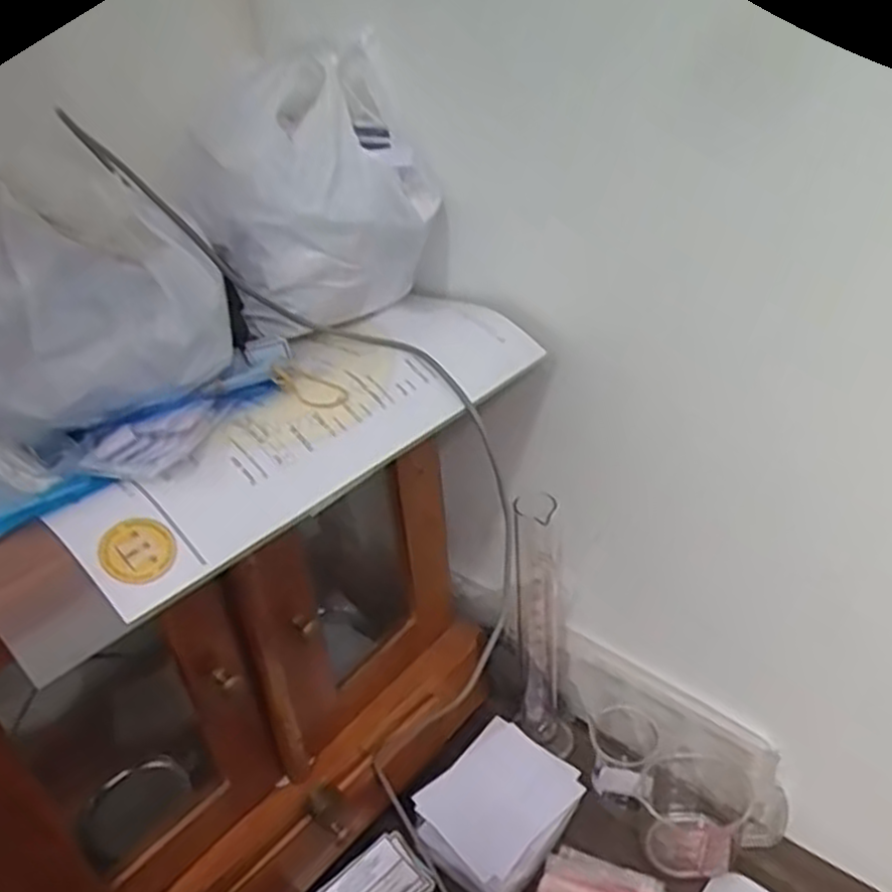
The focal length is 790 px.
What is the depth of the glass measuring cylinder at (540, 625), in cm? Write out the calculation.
Endpoints: (530, 494), (548, 750)
Real size ≈ 20.7 cm
Apparent size = sqrt((548 - 530)^2 + (750 - 494)^2) = 257 px
Depth = focal length * real size / apparent size = 790 * 20.7 / 257 = 63.6 cm
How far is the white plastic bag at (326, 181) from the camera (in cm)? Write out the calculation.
Endpoints: (245, 68), (366, 316)
Real size ≈ 16.6 cm
Apparent size = sqrt((366 - 245)^2 + (316 - 68)^2) = 276 px
Depth = focal length * real size / apparent size = 790 * 16.6 / 276 = 47.5 cm
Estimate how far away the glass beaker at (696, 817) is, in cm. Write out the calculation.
Endpoints: (696, 753), (696, 880)
Real size ≈ 9.6 cm
Apparent size = 880 - 753 = 127 px
Depth = focal length * real size / apparent size = 790 * 9.6 / 127 = 59.7 cm
